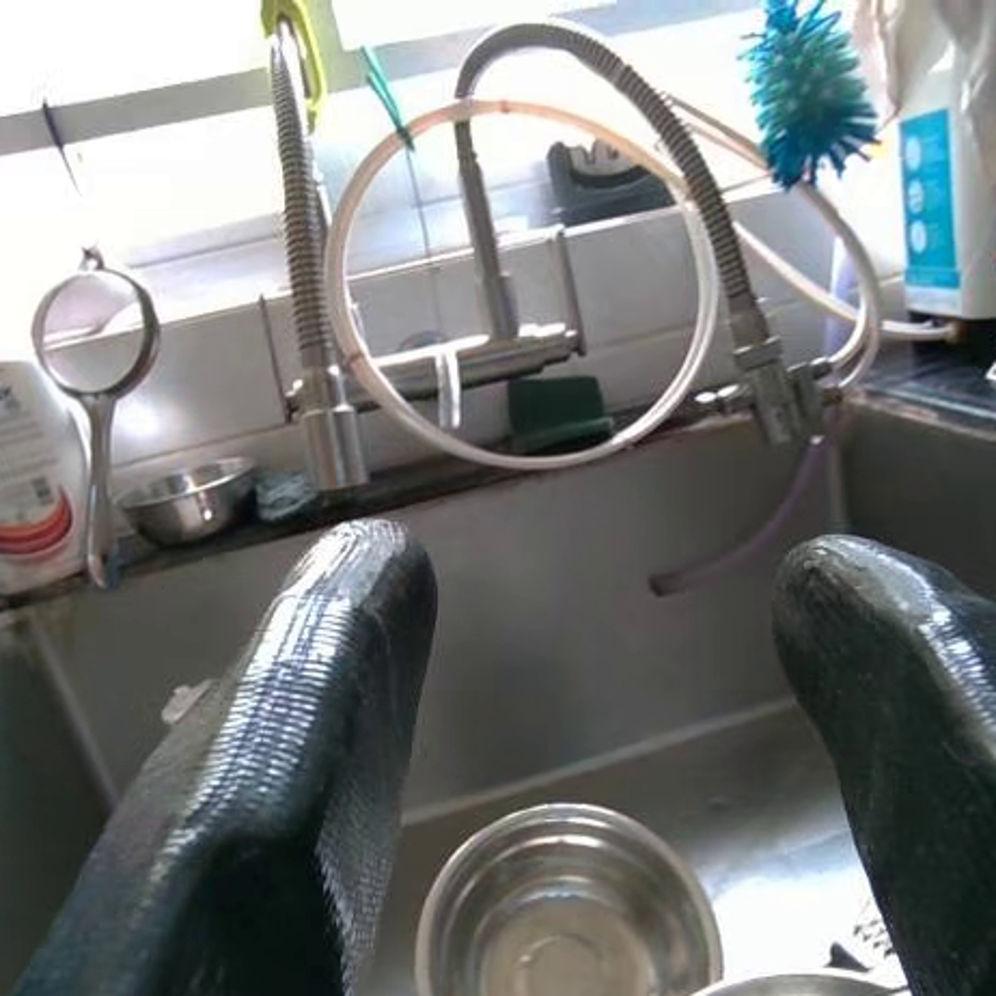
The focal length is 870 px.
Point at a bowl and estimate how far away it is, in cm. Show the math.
Pixel: (565, 945)
Endpoints: (421, 918), (714, 918)
Apparent span = 714 - 421 = 293 px
Real span ≈ 14.5 cm
Distance = focal length * real span / apparent span = 870 * 14.5 / 293 = 43.1 cm
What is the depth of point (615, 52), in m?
0.437
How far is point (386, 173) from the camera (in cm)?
52.7
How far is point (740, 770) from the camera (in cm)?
58.7
